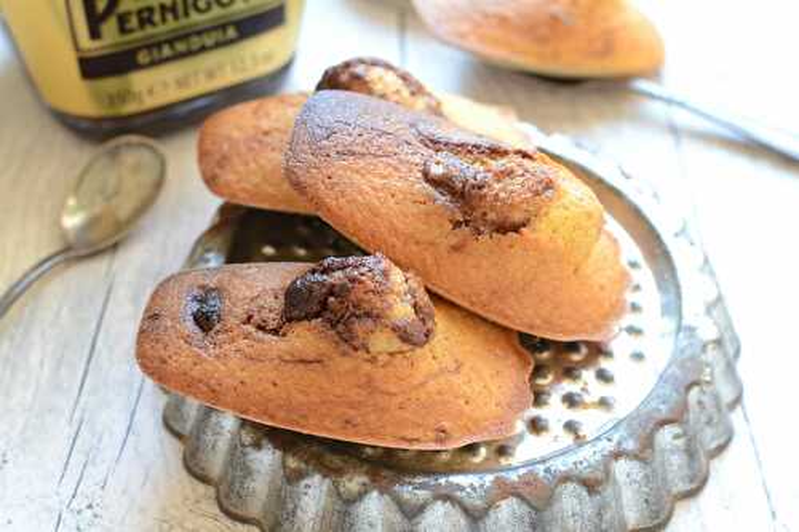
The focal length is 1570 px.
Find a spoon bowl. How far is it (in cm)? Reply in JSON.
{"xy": [112, 194], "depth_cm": 39.2}
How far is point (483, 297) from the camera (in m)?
0.310
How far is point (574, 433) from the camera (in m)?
0.317
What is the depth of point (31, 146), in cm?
41.5
